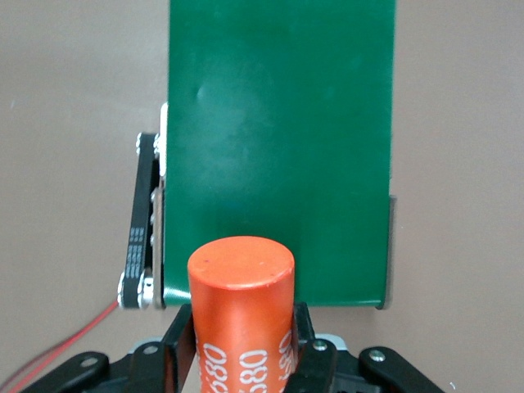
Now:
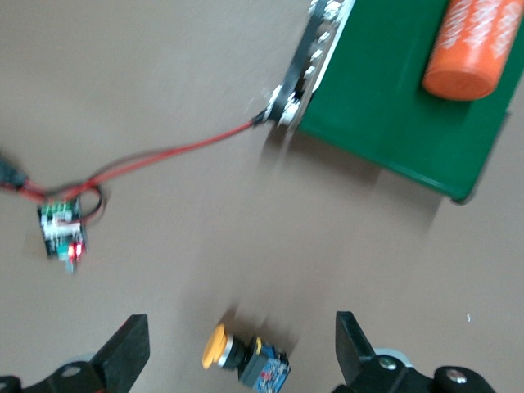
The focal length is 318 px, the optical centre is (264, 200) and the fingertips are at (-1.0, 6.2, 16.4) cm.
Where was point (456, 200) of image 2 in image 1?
[378, 307]
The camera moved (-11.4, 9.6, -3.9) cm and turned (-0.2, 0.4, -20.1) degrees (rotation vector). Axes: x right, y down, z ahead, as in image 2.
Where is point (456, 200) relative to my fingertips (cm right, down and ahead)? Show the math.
In image 1: (378, 307)
Lens distortion: small
Corrected for the turn = (378, 307) rotated by (0.2, -0.4, 20.1) degrees = (332, 338)
Disparity in y = 338 - 200 = 138 px
Pixels from centre = 338 - 200 = 138 px
Depth = (focal length * move down - pixels from centre * move ahead) / disparity = (318 * 9.6 - 138 * (-3.9)) / 138 = (3052.8 - (-538.2)) / 138 = 3591 / 138 = 26.0 cm
Right of the camera = (x - centre x) * depth / focal length = (456 - 264) * 26.0 / 318 = 15.7 cm
Down from the camera = (y - centre y) * depth / focal length = (200 - 200) * 26.0 / 318 = 0.0 cm
From the fingertips = (right, down, depth) - fingertips = (15.7, 0.0, 26.0) - (-1.0, 6.2, 16.4) = (16.7, -6.2, 9.6) cm
Would closing now pinch that exact spot? no
